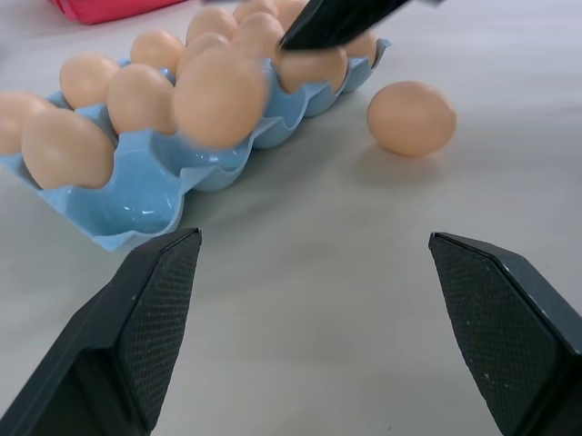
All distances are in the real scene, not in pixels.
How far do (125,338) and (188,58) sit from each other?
0.175 metres

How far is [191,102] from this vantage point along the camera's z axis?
0.518 feet

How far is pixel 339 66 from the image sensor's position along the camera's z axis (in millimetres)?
203

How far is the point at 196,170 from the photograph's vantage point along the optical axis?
0.489 ft

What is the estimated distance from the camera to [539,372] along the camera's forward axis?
6.1 cm

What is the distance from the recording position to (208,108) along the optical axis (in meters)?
0.156

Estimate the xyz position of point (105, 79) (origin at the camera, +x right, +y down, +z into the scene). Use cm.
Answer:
(-10.2, -7.8, 19.5)

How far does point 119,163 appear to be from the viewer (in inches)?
6.26

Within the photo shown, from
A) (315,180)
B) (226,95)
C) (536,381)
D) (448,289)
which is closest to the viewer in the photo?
(536,381)

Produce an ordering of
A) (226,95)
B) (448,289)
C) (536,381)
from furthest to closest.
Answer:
(226,95), (448,289), (536,381)

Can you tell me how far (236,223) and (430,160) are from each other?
0.111 m

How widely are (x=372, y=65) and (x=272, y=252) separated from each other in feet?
0.512

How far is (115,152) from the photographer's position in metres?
0.159

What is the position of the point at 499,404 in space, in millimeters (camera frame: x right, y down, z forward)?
(42, 37, 71)

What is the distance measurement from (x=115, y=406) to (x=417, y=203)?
152mm

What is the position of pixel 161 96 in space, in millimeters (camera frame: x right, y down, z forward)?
(-64, -61, 176)

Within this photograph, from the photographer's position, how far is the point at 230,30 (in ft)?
0.780

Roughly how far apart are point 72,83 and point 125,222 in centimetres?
9.5

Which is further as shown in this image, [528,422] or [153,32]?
[153,32]

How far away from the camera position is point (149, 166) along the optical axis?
6.35 inches

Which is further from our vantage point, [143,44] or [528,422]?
[143,44]

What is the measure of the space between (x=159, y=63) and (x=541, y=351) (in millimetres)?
228

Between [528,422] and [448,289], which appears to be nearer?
[528,422]
